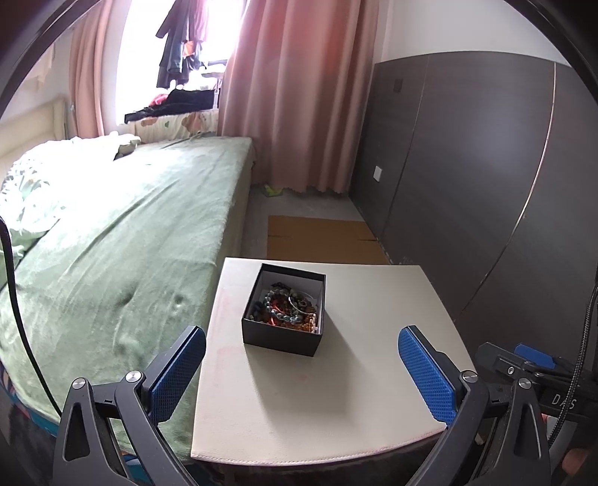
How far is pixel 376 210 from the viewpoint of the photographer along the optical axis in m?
1.381

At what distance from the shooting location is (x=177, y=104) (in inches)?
50.23

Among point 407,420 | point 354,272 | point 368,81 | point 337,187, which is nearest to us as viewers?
point 407,420

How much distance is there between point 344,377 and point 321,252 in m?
0.961

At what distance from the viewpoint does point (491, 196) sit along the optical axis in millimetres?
540

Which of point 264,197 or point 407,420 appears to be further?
point 264,197

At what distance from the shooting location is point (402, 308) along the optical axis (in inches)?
15.34

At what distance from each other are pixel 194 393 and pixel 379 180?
1.439 m

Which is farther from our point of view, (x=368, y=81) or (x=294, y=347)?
(x=368, y=81)

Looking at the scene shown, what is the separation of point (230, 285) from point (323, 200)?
1.465 metres

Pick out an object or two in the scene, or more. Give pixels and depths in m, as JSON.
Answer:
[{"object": "pale table", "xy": [336, 404], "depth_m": 0.247}, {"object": "green bed", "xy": [112, 243], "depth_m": 0.418}]

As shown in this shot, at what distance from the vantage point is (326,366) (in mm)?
291

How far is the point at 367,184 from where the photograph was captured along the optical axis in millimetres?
1501

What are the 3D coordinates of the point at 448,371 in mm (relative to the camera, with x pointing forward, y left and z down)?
(67, -56, 42)

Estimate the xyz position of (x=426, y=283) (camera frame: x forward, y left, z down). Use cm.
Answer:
(44.4, -27.1, 5.2)

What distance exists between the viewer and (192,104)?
1305 mm

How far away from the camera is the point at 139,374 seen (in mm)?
61

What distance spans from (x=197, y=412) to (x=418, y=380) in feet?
0.827
